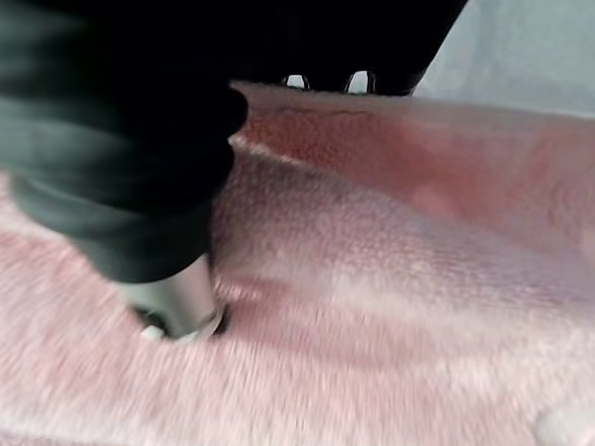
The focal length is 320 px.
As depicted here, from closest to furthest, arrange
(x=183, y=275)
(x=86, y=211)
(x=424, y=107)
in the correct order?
(x=86, y=211) → (x=183, y=275) → (x=424, y=107)

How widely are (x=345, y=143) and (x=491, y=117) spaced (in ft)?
0.215

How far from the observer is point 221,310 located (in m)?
0.098

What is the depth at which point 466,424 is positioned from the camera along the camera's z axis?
100 millimetres

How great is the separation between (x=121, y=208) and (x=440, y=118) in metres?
0.115

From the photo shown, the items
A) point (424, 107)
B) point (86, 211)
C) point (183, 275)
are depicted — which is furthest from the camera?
point (424, 107)

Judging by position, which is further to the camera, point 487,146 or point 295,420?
point 487,146

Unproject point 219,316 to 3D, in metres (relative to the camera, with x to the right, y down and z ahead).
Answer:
(-0.024, 0.029, 0.097)

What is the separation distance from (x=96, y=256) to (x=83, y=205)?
0.063 ft

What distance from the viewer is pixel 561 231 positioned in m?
0.130

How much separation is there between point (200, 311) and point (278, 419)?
4.1 centimetres

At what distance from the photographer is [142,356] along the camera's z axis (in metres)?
0.091

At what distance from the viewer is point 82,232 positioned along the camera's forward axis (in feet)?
0.227

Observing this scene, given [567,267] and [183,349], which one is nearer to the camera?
[183,349]

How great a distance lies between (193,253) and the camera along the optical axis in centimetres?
8.7

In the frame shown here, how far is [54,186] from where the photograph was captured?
0.198ft

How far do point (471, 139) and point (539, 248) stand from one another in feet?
0.169

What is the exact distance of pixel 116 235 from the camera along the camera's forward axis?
7.1cm

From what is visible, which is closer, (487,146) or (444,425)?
(444,425)

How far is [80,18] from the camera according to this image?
45mm

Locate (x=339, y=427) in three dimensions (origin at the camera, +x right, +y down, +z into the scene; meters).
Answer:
(0.013, 0.063, 0.095)

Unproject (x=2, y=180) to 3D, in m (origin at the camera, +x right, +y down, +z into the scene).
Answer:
(-0.089, -0.013, 0.096)

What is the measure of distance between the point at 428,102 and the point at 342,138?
0.041 m
